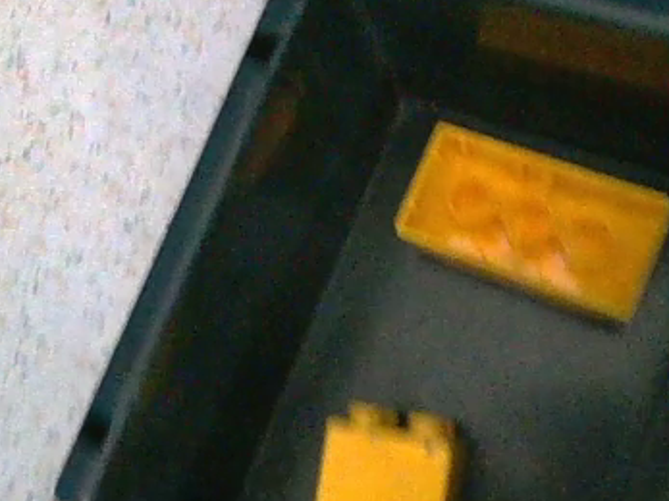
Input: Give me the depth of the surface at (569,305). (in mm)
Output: approx. 199 millimeters
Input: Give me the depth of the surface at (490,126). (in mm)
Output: approx. 223 millimeters
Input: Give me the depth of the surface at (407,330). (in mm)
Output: approx. 220 millimeters
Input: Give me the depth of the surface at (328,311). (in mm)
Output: approx. 227 millimeters
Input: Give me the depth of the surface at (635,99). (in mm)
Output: approx. 172 millimeters
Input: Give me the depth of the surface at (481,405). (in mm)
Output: approx. 209 millimeters
